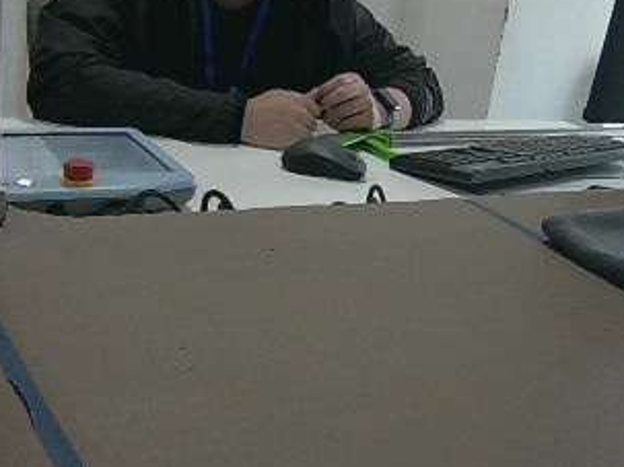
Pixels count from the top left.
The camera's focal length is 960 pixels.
I need the actual distance from the spot at pixel [478, 398] to the spot at pixel [342, 196], not the on-screen one. [cm] No need to be exact.
Approximately 67 centimeters.
Could you estimate how far the spot at pixel [427, 138] is from the camera, in cm? No need to be exact.
Approximately 142 centimeters.
what depth is the spot at pixel [186, 332] at
[cm] No need to be exact.
Approximately 48 centimeters.
Which one is closer up, the spot at pixel [390, 62] or the spot at pixel [202, 163]?
The spot at pixel [202, 163].
Work out how far the spot at pixel [342, 196] is from the camera's viewpoint. [cm] No need to be exact.
Approximately 111 centimeters.
Work out how far the spot at pixel [390, 62] is from the spot at pixel [507, 451]. [cm] No need to be exact.
Approximately 121 centimeters.
I want to know how far the spot at pixel [507, 451] is from the camera. [cm] No need to be exact.
Approximately 41 centimeters.
How far back from the lens is the spot at pixel [478, 398], in cm? No need to be exact.
Approximately 45 centimeters.
